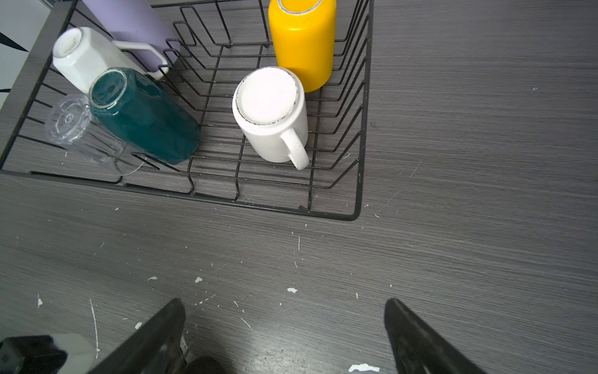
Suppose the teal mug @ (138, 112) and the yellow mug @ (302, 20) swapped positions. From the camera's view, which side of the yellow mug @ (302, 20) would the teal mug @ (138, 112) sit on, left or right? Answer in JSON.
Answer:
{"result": "right"}
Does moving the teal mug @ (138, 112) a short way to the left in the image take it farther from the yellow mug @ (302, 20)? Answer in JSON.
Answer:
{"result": "yes"}
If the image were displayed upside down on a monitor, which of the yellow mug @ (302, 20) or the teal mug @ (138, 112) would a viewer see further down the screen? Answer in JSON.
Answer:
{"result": "the yellow mug"}
